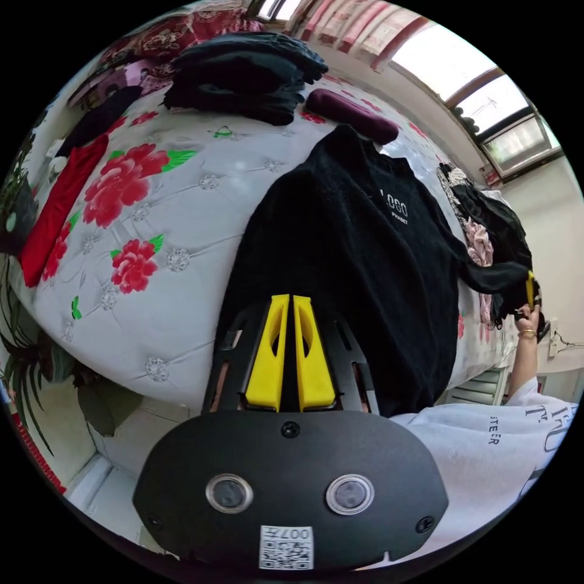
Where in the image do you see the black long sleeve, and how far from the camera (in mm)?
(353,255), 257 mm

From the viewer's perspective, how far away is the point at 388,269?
28.4 cm

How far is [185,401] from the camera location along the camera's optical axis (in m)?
0.178

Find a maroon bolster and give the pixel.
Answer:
[353, 115]

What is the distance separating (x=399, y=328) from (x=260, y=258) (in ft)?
0.874

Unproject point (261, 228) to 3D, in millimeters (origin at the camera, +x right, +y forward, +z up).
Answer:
(-46, 230, 96)

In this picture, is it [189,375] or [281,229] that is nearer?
[189,375]

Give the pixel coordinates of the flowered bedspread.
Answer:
[182, 201]

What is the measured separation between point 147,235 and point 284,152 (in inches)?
12.24

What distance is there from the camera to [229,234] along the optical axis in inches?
9.25

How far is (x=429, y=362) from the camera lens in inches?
11.06

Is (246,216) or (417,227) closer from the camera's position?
(246,216)

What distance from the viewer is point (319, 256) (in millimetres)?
251

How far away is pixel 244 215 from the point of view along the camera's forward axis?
0.246 m

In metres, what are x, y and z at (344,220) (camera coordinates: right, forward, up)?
(0.083, 0.258, 0.124)

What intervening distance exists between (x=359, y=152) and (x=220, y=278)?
395 mm

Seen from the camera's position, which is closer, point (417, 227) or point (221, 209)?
point (221, 209)

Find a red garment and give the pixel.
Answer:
(55, 206)

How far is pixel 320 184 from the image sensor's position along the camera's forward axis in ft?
0.797

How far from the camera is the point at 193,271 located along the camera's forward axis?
212 mm

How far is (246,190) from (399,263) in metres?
0.309
